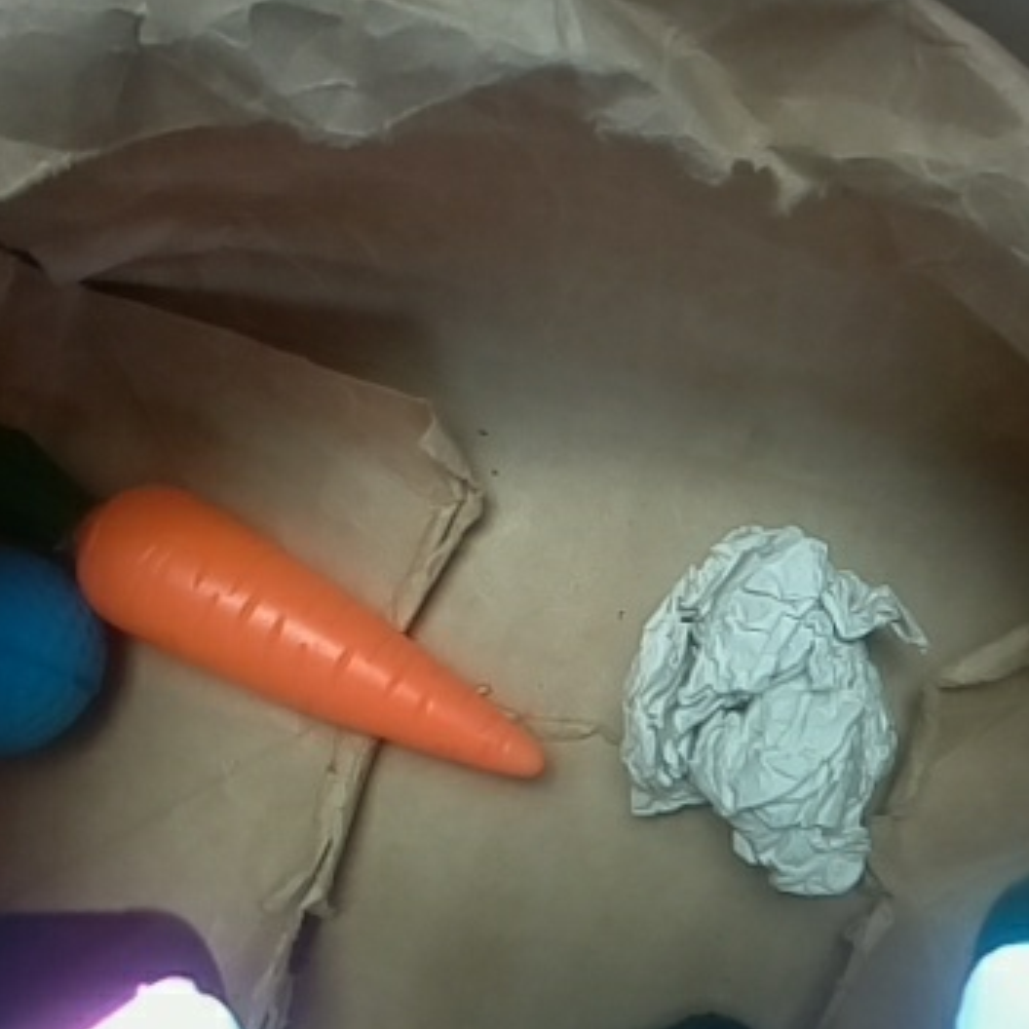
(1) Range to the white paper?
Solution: Approx. 16.1 centimeters.
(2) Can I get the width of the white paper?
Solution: Approx. 4.9 centimeters.
